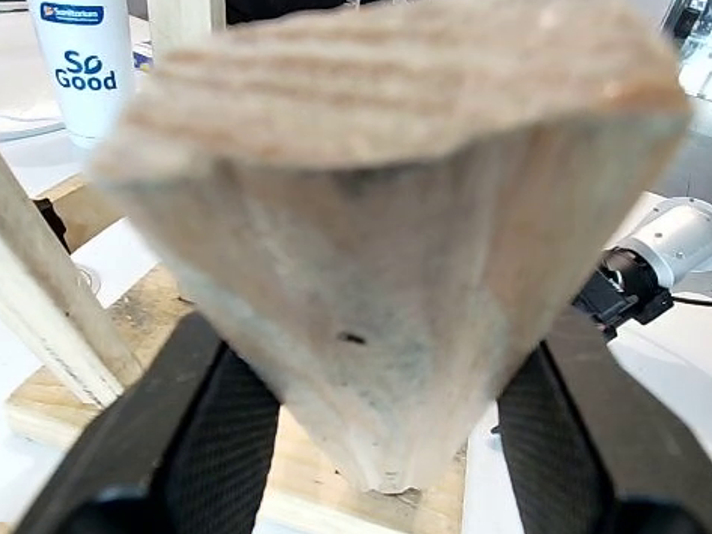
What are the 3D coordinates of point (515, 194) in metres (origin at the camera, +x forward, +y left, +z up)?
(0.046, -0.016, 0.007)

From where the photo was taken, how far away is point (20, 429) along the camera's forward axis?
0.808 feet

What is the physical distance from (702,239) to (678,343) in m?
0.139

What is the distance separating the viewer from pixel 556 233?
0.050 m

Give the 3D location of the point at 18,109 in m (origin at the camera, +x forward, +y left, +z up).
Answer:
(0.560, 0.396, 0.187)

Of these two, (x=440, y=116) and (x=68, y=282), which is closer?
(x=440, y=116)

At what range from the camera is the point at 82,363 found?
19.9cm

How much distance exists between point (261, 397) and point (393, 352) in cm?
2.9

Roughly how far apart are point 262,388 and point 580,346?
52 mm

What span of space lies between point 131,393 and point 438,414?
0.160 feet

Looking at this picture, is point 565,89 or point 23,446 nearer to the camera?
point 565,89

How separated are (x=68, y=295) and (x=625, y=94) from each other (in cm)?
18.7

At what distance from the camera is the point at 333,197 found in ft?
0.147

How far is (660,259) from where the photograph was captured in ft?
0.949

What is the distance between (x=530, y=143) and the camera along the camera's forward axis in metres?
0.042

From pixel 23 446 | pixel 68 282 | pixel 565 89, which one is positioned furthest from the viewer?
pixel 23 446

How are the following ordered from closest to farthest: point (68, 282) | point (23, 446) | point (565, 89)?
point (565, 89) < point (68, 282) < point (23, 446)

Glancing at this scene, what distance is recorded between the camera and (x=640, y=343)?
14.93 inches

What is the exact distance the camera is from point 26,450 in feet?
0.799

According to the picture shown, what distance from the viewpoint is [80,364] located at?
0.200 metres

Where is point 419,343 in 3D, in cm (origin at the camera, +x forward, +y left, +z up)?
(6.1, -0.9, -1.0)

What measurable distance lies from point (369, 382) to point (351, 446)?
0.109ft

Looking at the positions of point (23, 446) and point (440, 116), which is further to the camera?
point (23, 446)
